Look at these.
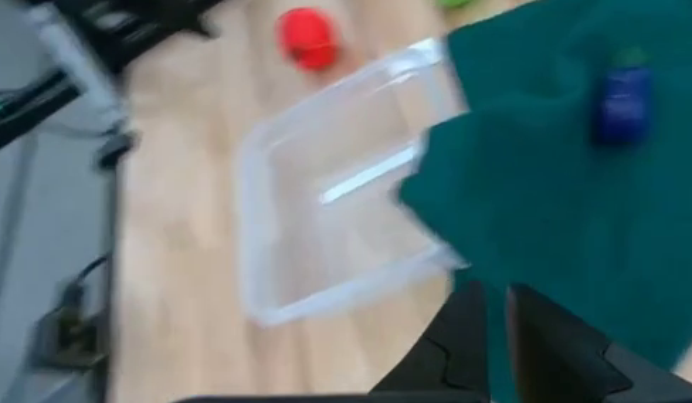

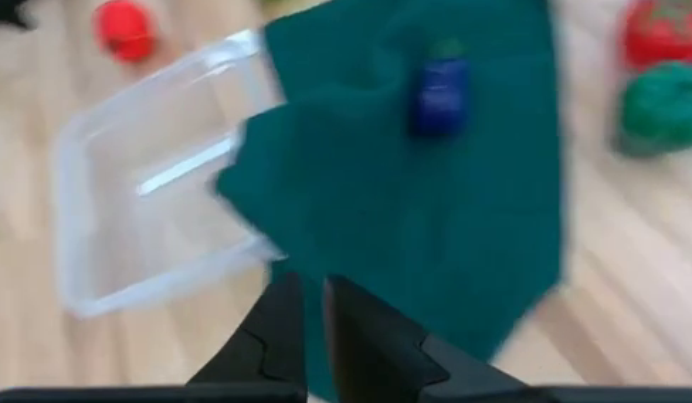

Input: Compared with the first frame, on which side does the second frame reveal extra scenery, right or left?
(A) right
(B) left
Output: A
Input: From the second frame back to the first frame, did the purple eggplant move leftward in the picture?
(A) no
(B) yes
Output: A
